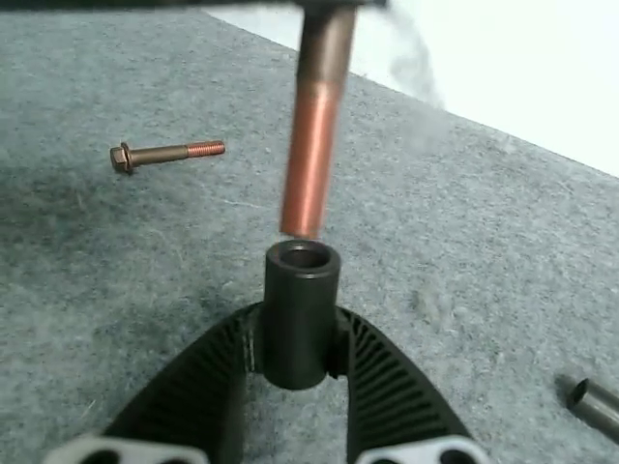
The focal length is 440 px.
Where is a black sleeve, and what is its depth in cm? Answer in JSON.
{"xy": [301, 289], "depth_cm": 9.6}
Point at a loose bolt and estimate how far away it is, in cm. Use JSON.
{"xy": [163, 152], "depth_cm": 28.9}
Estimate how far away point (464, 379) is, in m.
0.217
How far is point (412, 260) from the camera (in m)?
0.271
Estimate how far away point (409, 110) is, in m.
0.411
